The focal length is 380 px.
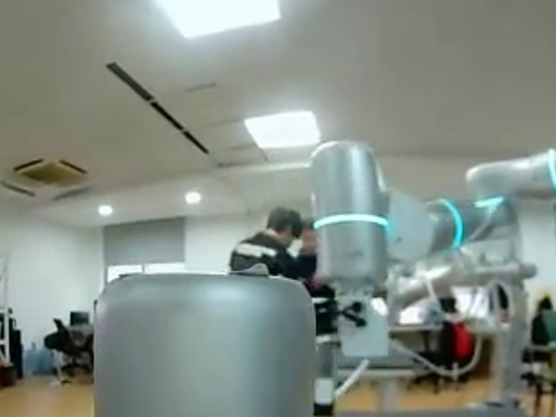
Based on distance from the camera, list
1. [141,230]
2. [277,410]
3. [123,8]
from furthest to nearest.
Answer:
[141,230], [123,8], [277,410]

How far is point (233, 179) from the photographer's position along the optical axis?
14.866 ft

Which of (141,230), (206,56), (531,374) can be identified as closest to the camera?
(206,56)

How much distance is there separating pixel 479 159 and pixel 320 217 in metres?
4.27

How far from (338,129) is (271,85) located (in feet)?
3.11

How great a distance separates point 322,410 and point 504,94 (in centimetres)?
328.5

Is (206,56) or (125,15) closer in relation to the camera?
(125,15)

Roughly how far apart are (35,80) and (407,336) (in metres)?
4.82

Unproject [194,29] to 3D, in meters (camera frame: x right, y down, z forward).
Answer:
(-0.429, -1.055, 2.013)

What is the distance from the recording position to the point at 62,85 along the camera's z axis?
243.6cm

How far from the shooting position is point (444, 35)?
2220 mm

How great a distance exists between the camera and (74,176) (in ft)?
13.17

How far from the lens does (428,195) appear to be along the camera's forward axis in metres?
5.10

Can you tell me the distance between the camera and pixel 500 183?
2.377ft

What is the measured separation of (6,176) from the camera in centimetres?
363.6

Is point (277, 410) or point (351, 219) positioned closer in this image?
point (277, 410)

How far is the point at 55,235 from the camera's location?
494.9 cm

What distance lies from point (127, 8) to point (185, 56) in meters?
0.60

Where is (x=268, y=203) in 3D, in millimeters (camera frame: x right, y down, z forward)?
(-135, -76, 5352)

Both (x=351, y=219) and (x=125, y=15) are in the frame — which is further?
(x=125, y=15)

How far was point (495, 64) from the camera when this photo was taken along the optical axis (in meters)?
2.40

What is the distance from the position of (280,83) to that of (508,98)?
1.97 metres

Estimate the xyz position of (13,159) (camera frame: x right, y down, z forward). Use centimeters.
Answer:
(-272.3, -65.9, 334.5)
